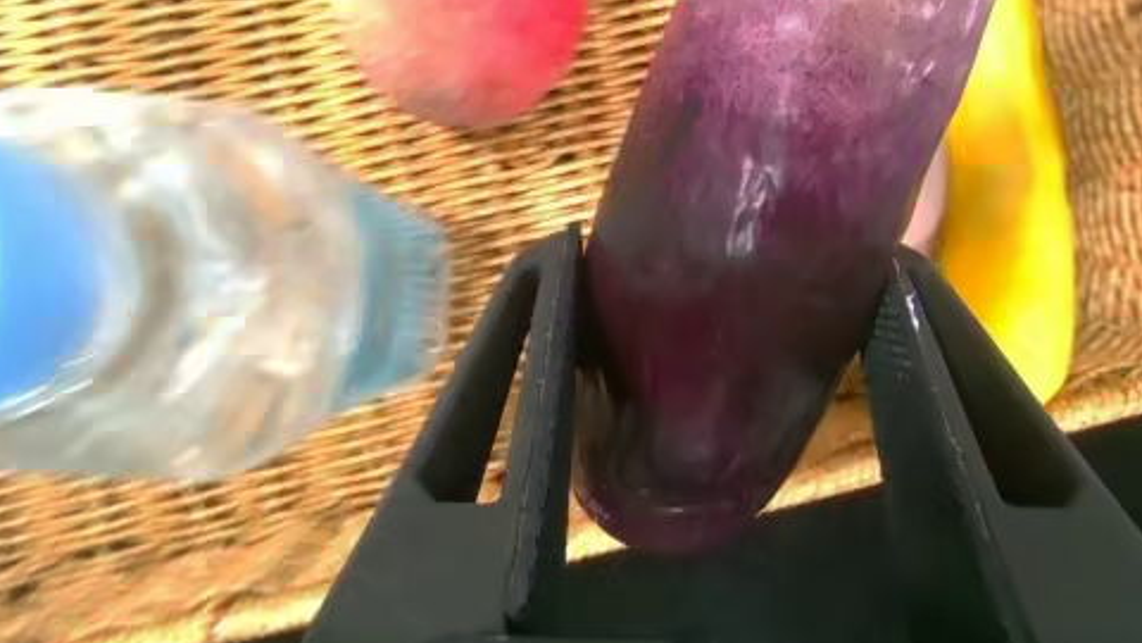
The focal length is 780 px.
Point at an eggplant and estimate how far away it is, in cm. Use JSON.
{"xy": [810, 72], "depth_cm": 8.8}
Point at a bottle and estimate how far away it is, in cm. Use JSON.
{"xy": [174, 291], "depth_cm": 10.2}
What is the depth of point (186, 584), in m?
0.210
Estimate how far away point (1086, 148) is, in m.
0.232
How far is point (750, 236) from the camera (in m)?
0.095
